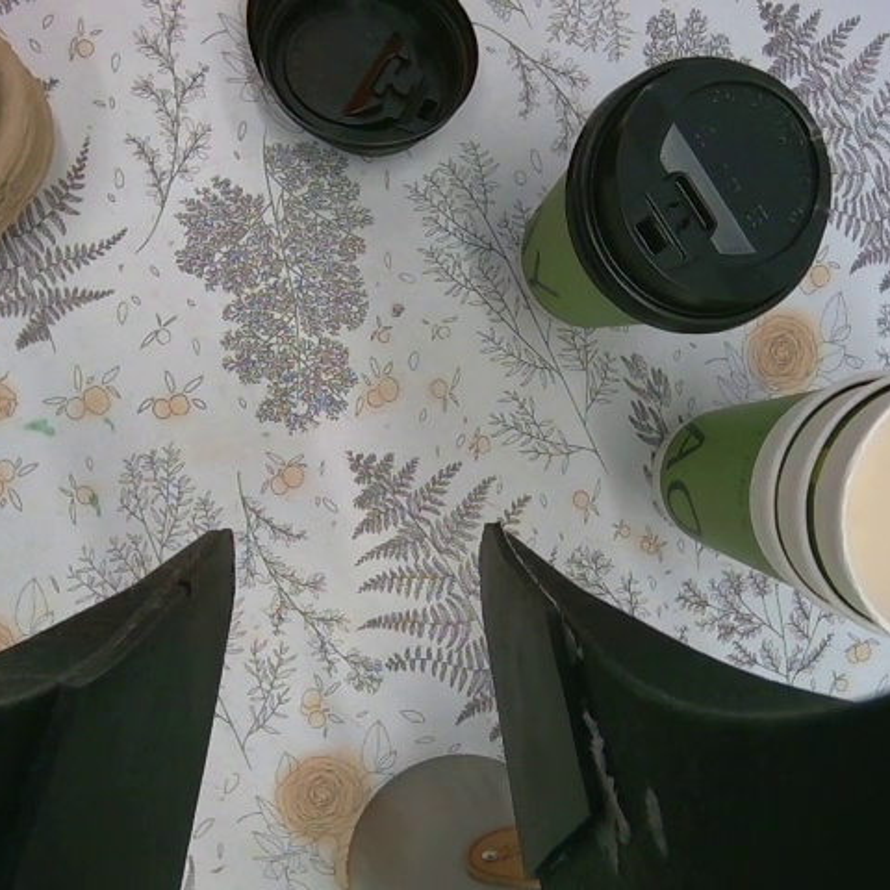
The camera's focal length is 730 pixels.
<question>Can you estimate how wide the black lid at pixel (699,193) actually is in cm? Digits only.</question>
<answer>8.6</answer>
<question>I'd like the distance from the camera to the black lid at pixel (699,193). (Unit: cm) Digits only.</question>
<answer>23.2</answer>
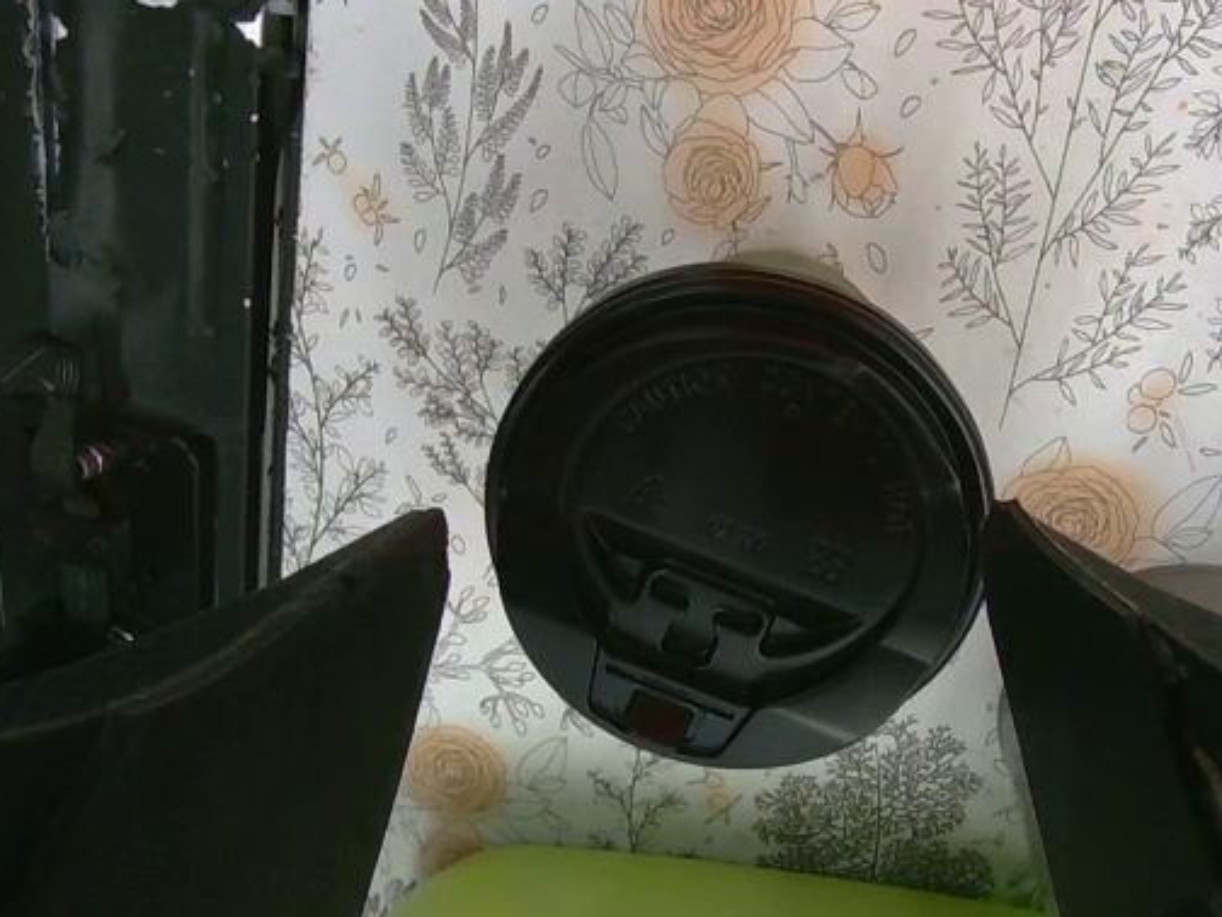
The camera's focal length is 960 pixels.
<question>I'd like the distance from the camera to the black lid. (Unit: cm) Digits only.</question>
<answer>14.8</answer>
